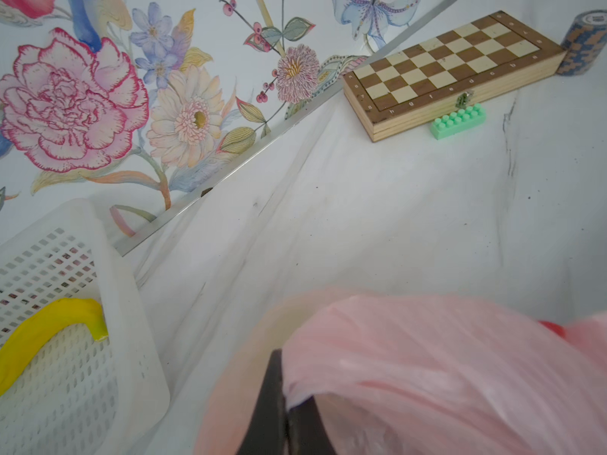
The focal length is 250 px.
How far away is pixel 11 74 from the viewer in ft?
0.74

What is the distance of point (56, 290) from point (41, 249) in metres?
0.06

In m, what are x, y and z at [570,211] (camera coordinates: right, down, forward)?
(0.259, -0.015, 0.268)

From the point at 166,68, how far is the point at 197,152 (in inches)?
4.51

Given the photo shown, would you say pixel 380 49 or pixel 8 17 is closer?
pixel 8 17

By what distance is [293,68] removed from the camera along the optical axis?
0.41 m

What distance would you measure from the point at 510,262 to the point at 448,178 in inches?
4.08

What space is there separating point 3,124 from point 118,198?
5.29 inches

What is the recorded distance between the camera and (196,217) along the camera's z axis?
361 mm

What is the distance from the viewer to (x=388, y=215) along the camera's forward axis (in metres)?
0.30

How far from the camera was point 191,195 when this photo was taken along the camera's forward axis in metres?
0.41

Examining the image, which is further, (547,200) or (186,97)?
(186,97)

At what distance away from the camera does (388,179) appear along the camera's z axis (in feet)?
1.07

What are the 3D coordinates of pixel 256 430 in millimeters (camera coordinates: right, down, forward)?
(-11, 45, 61)

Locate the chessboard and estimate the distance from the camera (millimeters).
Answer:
(452,71), 349 millimeters

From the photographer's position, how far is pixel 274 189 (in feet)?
1.17

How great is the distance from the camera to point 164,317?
29.9 cm
